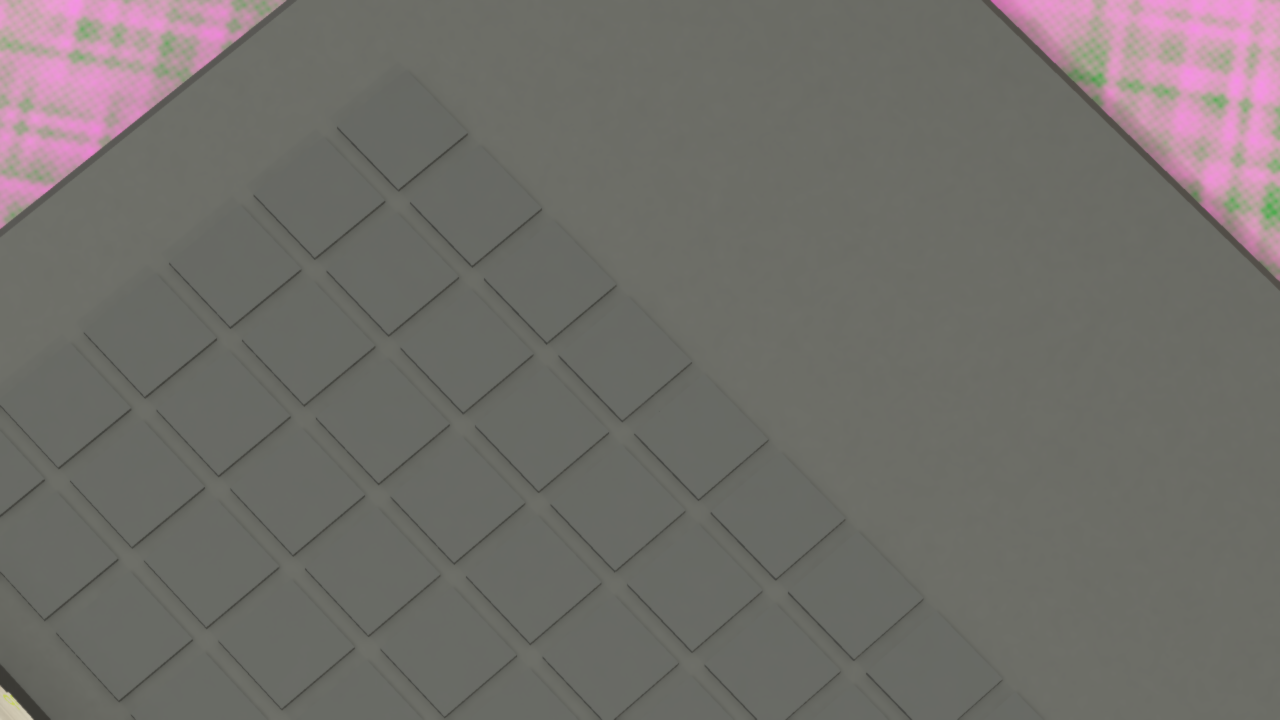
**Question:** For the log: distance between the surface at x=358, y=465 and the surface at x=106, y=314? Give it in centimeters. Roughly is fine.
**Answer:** roughly 5 cm

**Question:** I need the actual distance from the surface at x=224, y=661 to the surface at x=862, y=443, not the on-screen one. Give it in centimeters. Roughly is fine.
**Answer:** roughly 11 cm

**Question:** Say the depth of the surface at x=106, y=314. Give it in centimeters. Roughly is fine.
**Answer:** roughly 87 cm

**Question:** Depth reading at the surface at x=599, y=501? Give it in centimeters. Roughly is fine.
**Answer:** roughly 86 cm

